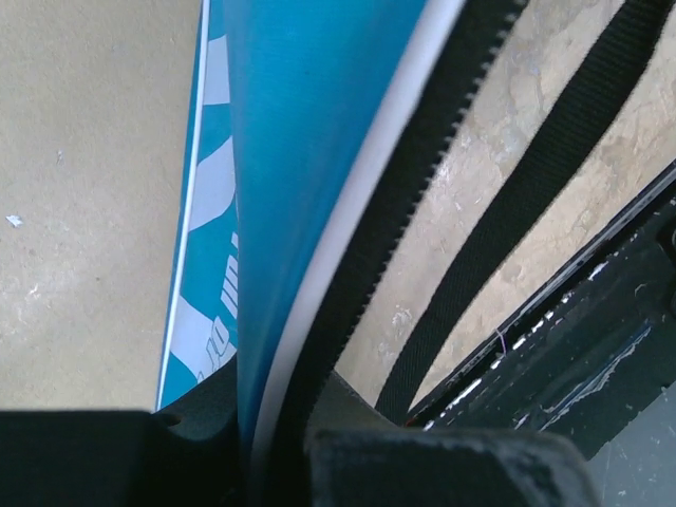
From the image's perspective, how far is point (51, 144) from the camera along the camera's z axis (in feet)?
0.658

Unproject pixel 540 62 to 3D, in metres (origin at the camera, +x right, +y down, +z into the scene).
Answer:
(0.114, -0.107, 0.262)

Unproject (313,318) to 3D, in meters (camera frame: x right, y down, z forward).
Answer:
(-0.004, 0.009, 0.066)

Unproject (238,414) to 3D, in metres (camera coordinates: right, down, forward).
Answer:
(-0.017, 0.028, 0.076)

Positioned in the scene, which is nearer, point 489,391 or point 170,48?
point 170,48

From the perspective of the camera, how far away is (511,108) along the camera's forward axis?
0.263 meters

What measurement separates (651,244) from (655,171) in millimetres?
47

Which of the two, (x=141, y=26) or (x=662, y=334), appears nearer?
(x=141, y=26)

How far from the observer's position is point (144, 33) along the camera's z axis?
0.665ft

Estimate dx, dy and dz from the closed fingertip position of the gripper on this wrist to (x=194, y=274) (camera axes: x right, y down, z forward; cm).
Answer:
(-5.1, -1.7, 6.2)

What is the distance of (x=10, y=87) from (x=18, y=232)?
0.065 metres

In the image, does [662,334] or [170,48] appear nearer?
[170,48]

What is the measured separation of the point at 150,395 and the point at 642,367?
32.1 cm

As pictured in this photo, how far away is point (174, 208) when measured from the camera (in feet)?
0.728

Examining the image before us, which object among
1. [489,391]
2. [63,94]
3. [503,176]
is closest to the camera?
[63,94]

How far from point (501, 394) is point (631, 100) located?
0.198 meters

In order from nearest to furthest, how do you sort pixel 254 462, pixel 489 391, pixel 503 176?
1. pixel 254 462
2. pixel 503 176
3. pixel 489 391

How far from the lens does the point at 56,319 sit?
21.6 cm

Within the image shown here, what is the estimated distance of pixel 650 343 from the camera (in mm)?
319

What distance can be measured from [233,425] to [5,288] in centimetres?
19.7

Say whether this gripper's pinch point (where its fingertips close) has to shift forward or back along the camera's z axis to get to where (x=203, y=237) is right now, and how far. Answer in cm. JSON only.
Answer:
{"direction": "forward", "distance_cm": 5.8}

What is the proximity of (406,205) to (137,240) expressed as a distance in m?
0.195

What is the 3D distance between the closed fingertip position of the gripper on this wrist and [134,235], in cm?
11.6

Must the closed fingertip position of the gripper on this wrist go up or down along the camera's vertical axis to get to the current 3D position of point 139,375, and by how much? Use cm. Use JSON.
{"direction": "down", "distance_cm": 3.8}

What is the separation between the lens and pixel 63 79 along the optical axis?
19.7 cm

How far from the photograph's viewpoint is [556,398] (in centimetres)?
30.8

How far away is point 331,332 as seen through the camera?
2.63 inches
